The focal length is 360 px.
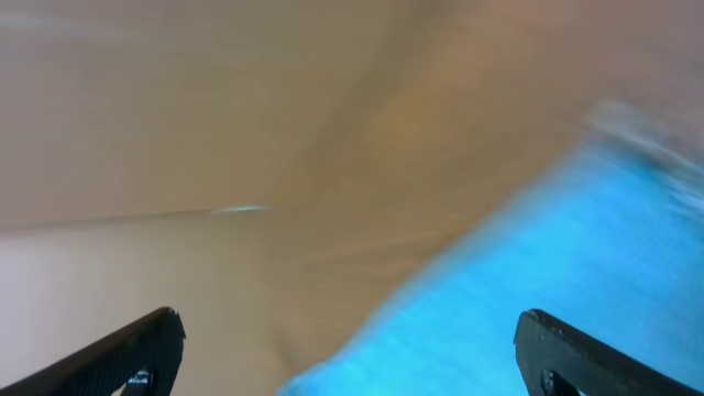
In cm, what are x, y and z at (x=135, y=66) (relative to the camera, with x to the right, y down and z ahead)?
(-17.6, -10.8, 29.3)

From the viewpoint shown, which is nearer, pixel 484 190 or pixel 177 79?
pixel 484 190

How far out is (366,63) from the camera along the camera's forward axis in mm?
315

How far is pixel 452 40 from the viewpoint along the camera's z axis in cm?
21.8

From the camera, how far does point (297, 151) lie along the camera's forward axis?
503 millimetres

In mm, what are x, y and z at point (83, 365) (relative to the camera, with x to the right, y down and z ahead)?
(-46, 30, 62)

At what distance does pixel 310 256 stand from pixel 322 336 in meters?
0.10

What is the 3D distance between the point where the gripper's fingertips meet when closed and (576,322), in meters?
0.12

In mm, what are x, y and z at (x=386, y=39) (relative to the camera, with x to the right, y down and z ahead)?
(30, -126, 286)

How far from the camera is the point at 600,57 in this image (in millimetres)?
143

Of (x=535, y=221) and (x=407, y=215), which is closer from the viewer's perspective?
(x=535, y=221)

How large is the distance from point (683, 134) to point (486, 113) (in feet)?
0.29

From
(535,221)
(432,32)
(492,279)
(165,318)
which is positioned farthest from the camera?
(432,32)

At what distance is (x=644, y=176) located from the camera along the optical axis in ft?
0.43

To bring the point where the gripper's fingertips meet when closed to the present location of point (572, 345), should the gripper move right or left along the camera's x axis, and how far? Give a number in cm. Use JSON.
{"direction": "right", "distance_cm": 4.5}

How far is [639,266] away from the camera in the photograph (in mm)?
132

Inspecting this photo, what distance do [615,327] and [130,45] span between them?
0.34 m

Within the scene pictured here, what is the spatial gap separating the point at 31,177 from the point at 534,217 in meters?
0.61

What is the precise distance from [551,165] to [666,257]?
0.06m

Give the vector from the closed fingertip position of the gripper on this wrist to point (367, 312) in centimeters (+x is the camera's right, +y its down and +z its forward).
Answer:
(1.8, 7.3, 23.5)

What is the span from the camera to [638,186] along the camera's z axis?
0.432 feet

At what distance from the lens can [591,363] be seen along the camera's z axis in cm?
6.7

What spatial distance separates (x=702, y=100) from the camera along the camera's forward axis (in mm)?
116

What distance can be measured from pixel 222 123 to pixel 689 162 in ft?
1.31

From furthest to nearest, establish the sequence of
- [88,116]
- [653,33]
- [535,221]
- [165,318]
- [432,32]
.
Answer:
[88,116], [432,32], [535,221], [653,33], [165,318]

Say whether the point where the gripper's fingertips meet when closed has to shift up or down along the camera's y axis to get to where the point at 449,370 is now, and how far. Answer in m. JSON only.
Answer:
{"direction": "down", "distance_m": 0.078}

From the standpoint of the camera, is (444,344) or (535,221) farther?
(444,344)
